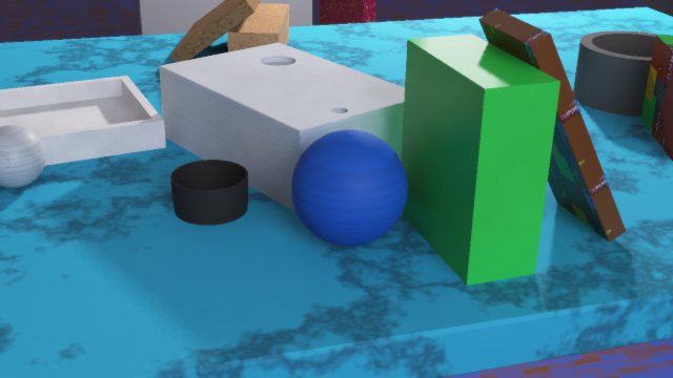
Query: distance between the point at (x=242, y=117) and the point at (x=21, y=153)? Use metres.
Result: 0.140 m
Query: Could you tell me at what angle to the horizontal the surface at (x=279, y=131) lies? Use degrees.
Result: 90 degrees
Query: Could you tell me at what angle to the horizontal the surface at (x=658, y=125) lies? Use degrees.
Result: 90 degrees
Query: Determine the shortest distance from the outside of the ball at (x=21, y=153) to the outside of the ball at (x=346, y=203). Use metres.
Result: 0.175 m
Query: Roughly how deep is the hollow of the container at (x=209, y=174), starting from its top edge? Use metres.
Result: 0.021 m
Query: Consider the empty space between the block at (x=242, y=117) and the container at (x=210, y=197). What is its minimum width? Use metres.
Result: 0.015 m
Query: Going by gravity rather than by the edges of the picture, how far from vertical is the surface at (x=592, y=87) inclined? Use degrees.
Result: 0 degrees
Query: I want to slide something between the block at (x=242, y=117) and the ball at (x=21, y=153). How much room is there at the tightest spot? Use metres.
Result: 0.099 m
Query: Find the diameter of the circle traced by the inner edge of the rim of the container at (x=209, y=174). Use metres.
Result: 0.045 m
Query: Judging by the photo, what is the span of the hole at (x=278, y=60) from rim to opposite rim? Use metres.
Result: 0.027 m
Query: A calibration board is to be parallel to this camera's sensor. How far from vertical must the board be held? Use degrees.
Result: 25 degrees
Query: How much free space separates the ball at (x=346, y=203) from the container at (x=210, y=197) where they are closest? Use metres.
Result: 0.037 m
